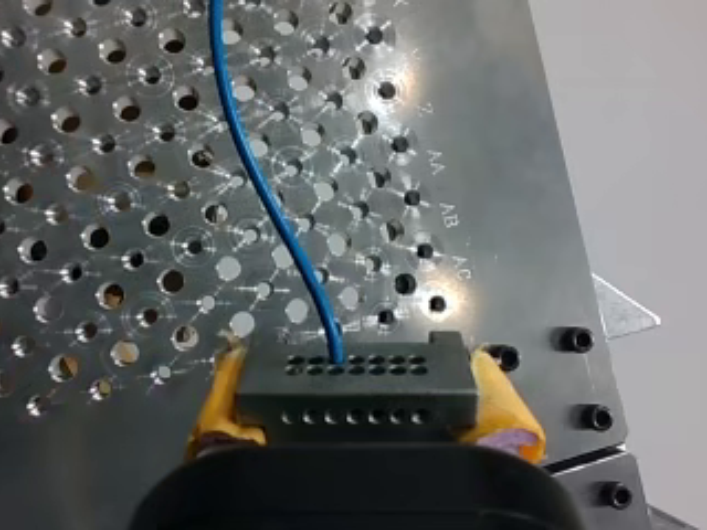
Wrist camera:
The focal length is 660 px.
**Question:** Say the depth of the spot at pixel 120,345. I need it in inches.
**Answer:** about 8.8 in

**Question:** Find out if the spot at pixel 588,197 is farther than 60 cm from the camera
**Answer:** nope

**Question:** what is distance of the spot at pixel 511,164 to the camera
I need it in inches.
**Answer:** about 9.9 in

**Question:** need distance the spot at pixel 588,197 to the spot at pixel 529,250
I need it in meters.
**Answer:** about 0.041 m

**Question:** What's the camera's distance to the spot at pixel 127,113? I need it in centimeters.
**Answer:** about 23.2 cm

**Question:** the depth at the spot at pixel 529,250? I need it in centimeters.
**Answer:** about 25.2 cm

